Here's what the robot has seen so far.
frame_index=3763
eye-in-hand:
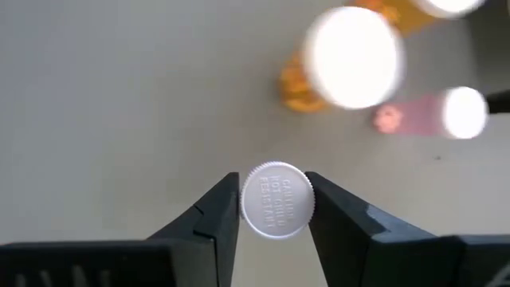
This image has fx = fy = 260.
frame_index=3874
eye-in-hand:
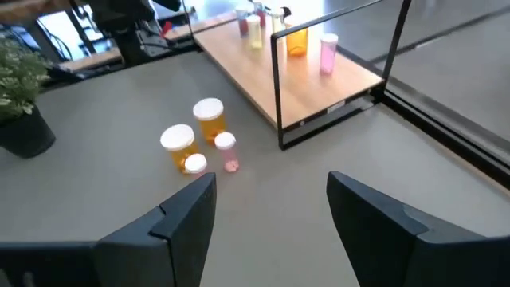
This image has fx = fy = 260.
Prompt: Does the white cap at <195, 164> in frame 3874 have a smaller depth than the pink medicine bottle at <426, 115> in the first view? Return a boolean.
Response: False

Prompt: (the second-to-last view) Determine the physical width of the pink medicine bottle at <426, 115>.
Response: 2.2 centimeters

